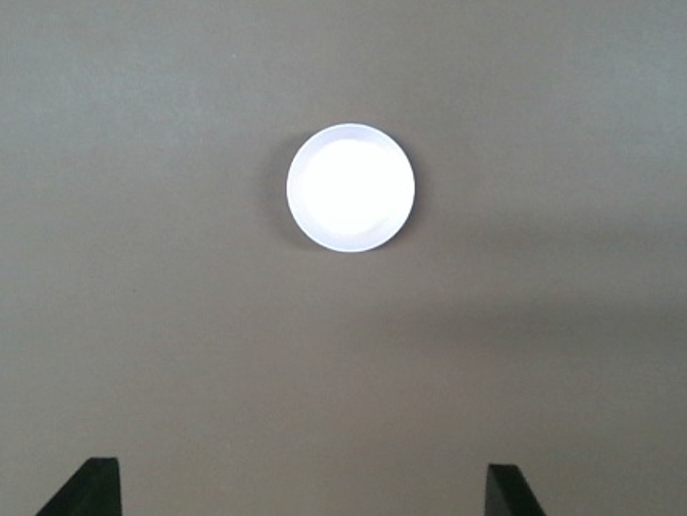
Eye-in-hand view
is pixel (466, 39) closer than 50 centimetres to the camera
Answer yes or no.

No.

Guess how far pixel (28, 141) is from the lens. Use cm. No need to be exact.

Roughly 62 centimetres.

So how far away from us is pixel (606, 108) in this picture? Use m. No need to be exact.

Roughly 0.61 metres.

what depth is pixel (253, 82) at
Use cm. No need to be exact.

Roughly 61 centimetres.

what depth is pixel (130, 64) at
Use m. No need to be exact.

Roughly 0.61 metres.

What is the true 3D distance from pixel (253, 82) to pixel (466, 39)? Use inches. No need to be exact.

Roughly 8 inches.

